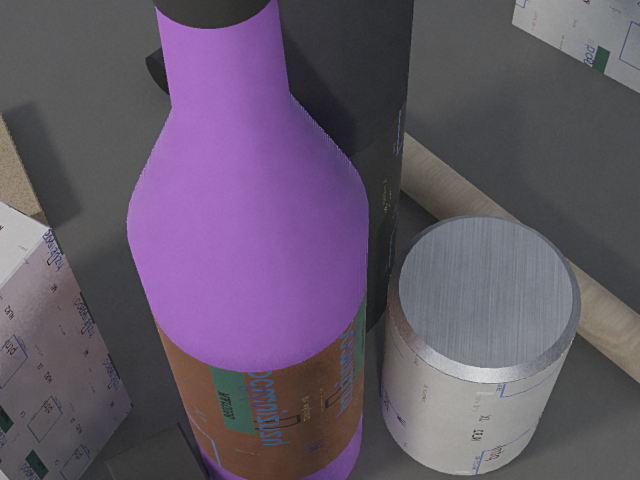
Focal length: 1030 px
**From where the camera is, is the can at x=474, y=341 the more distant one compared to the surface at x=558, y=382? True or false?**
false

**distance camera the surface at x=403, y=375
Measure in millimeters. Write numbers in words.**
four hundred nine millimetres

**For this image, determine the depth of the surface at x=165, y=445. Measure in millimeters. Write numbers in words.**
four hundred forty millimetres

**Is the surface at x=334, y=297 more than 700 millimetres from where the picture was taken? True or false?**
false

